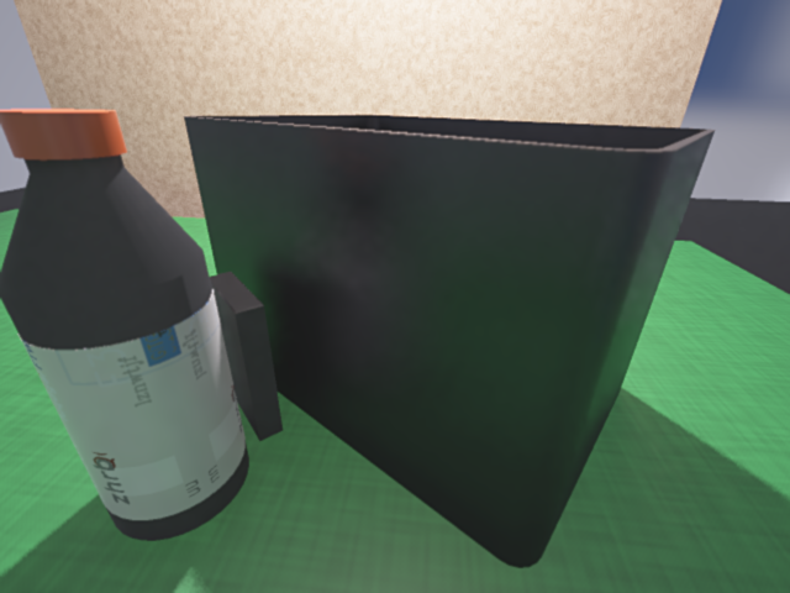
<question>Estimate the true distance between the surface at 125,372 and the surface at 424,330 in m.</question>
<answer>0.108 m.</answer>
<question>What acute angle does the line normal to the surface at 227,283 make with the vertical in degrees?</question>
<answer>0 deg.</answer>
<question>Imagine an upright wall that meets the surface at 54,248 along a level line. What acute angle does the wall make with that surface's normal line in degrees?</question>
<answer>61 deg.</answer>
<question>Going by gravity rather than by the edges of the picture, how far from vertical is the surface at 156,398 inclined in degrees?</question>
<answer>0 deg.</answer>
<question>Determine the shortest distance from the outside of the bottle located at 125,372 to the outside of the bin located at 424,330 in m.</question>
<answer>0.039 m.</answer>
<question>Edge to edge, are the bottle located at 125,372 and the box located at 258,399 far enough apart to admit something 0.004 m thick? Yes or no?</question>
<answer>Yes.</answer>
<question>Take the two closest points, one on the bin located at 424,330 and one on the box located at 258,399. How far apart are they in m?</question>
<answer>0.007 m.</answer>
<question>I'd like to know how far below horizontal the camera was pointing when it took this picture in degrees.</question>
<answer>27 deg.</answer>
